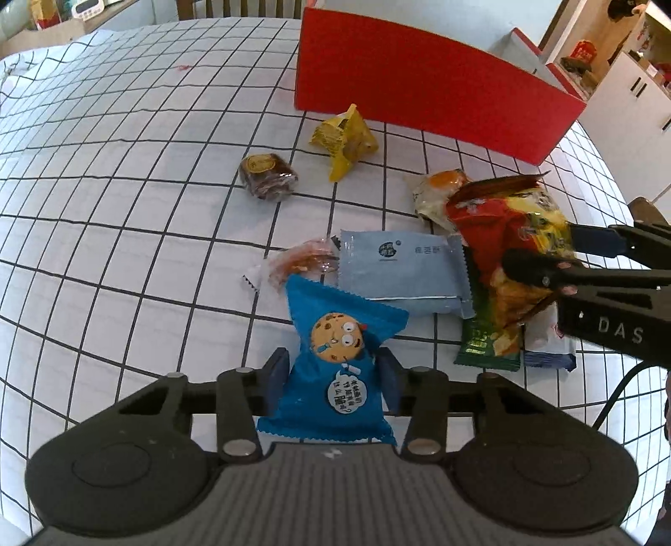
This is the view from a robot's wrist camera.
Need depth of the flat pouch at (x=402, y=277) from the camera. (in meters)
0.189 m.
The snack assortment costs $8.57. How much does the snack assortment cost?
The snack assortment costs $8.57.
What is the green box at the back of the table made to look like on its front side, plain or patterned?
The box at the back is red rather than green, and its front side is plain.
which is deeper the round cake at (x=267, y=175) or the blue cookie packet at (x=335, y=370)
The round cake.
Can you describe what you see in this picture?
Several wrapped snacks lie on a white cloth with a black grid pattern, with a red box behind them, a black gripper in front at a blue packet, and another black gripper arm reaching in from the right.
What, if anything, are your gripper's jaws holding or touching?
My jaws are around a bright blue packet with a cartoon cookie on it.
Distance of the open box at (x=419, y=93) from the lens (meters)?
0.235 m.
